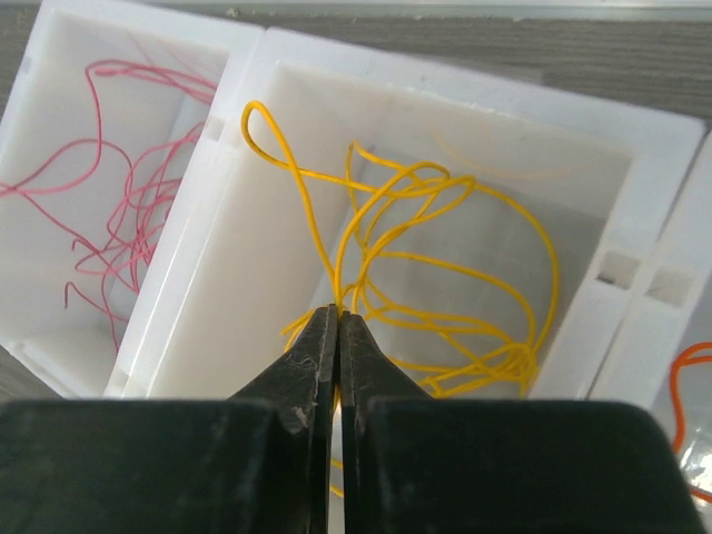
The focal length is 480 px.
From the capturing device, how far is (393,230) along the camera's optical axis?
0.668ft

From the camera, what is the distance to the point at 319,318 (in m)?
0.136

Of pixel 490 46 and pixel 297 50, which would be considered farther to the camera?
pixel 490 46

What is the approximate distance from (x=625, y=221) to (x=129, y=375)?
0.150 meters

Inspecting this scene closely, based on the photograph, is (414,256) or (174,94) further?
(174,94)

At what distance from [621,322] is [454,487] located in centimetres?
8.6

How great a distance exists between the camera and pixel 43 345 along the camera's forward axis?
0.764 feet

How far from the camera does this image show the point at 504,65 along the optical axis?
19.8 centimetres

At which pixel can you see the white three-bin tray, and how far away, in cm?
[453, 83], 12.2 cm

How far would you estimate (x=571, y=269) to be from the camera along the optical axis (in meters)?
0.176

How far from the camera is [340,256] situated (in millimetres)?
209

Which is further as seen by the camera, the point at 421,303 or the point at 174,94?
the point at 174,94

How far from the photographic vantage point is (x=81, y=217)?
0.770ft

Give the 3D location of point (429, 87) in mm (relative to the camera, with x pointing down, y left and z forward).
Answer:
(-46, -19, 125)

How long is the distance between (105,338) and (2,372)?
11.2 cm

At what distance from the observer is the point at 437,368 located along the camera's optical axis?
188 millimetres

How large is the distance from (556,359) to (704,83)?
0.131 metres

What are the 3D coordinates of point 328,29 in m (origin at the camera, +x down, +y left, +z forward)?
(-0.117, 0.014, 0.235)
